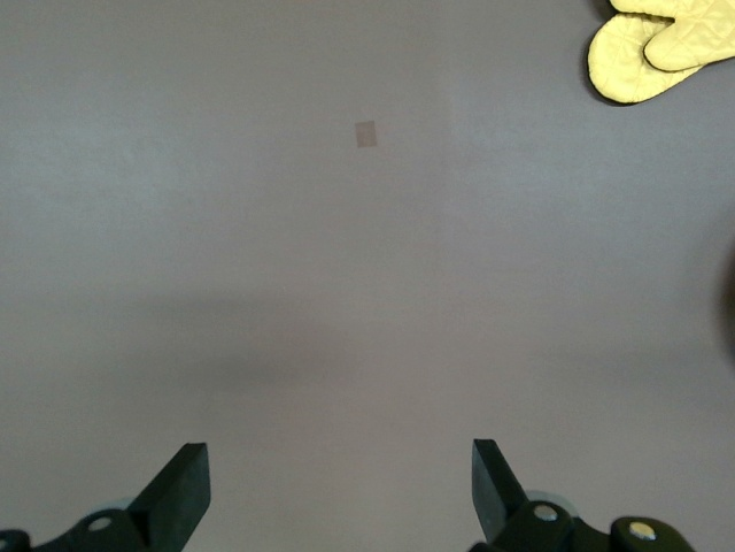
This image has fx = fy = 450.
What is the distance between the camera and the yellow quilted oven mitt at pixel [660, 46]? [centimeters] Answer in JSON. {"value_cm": 48.6}
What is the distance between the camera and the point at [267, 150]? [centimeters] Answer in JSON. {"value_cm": 54.1}
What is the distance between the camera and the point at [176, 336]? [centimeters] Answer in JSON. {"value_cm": 57.9}
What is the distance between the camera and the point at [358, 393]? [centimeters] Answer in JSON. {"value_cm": 58.1}
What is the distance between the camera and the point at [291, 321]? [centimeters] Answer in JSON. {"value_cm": 57.0}
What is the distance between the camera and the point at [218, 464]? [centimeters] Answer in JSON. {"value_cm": 60.3}
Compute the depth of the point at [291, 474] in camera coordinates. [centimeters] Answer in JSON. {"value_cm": 60.2}
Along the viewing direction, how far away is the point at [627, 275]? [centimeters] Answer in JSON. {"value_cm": 54.8}
